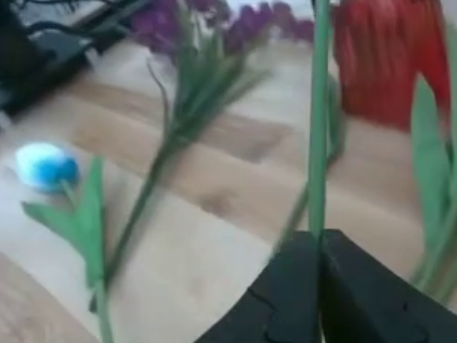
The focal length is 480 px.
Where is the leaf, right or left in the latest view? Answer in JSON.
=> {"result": "right"}
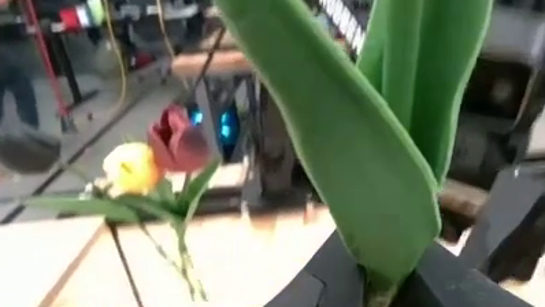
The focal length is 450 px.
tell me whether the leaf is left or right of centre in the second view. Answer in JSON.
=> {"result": "left"}
